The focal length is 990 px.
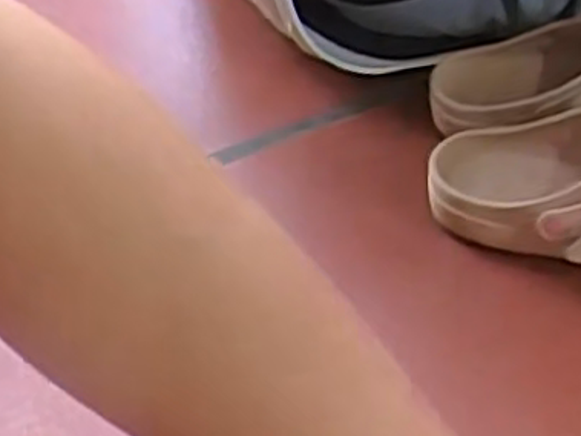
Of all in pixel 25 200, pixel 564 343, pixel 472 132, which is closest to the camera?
pixel 25 200

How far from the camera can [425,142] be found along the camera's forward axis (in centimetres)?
73.3

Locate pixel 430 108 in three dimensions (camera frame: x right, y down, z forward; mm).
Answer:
(107, -84, 756)

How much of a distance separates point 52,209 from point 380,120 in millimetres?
580

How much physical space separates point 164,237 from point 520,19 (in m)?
0.617

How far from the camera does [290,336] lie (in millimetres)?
227

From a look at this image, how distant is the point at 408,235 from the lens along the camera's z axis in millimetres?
705

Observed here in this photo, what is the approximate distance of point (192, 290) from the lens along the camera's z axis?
22.0 centimetres

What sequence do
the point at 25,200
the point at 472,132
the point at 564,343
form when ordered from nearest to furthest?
1. the point at 25,200
2. the point at 564,343
3. the point at 472,132

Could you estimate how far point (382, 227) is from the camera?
716 mm

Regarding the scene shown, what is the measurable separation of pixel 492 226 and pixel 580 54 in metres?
0.153

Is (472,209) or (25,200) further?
(472,209)

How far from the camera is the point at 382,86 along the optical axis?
808mm

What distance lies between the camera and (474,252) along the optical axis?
679 mm

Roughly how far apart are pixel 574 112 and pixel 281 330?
506 mm

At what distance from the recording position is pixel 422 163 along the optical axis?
2.345ft

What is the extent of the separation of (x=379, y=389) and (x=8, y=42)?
11.5 cm

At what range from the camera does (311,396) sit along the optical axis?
0.228 metres

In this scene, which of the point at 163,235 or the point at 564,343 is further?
the point at 564,343

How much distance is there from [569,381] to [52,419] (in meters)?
0.324

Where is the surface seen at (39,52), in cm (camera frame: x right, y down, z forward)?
(-5.5, -3.6, 22.1)

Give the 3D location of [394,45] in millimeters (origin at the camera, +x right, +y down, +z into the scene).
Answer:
(86, -143, 816)
